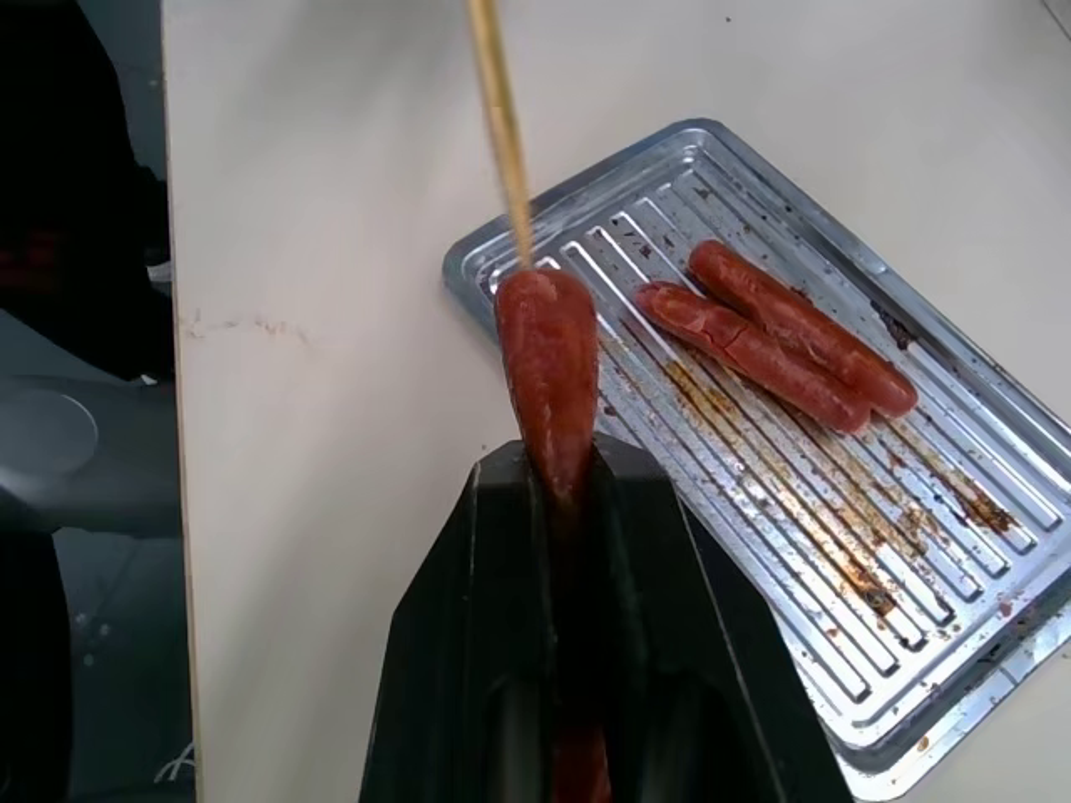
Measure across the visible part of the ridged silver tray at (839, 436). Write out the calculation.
Physical size ≈ 23.1 cm
Opposite edges: (637, 144), (1014, 687)
Apparent size = √((1014 − 637)² + (687 − 144)²) = 661 px
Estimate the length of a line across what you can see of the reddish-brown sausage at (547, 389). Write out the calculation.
Physical size ≈ 1.2 cm
Opposite edges: (510, 394), (597, 383)
Apparent size = √((597 − 510)² + (394 − 383)²) = 88 px
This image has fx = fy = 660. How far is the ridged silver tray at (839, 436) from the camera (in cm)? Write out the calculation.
Distance = focal length × physical size / apparent size = 660 × 23.1 / 661 = 23.1 cm
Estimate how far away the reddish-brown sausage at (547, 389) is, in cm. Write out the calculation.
Distance = focal length × physical size / apparent size = 660 × 1.2 / 88 = 9.0 cm
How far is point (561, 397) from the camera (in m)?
0.088
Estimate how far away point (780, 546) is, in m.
0.218
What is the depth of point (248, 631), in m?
0.208
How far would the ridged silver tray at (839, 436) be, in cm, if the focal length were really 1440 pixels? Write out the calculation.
Distance = focal length × physical size / apparent size = 1440 × 23.1 / 661 = 50.3 cm
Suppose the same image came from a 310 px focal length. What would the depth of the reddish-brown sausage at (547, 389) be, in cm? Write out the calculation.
Distance = focal length × physical size / apparent size = 310 × 1.2 / 88 = 4.2 cm
